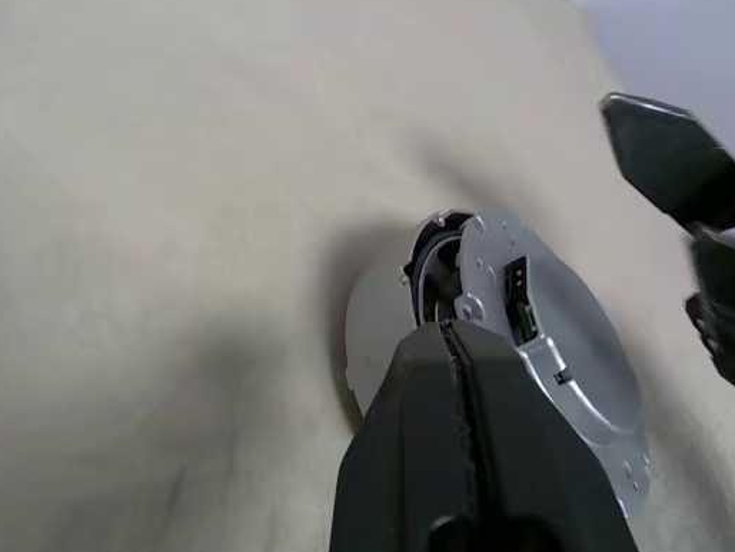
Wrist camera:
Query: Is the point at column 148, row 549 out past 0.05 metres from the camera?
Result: yes
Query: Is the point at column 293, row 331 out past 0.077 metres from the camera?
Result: yes
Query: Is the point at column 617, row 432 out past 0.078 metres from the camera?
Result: yes
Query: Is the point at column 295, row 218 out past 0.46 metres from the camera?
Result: no
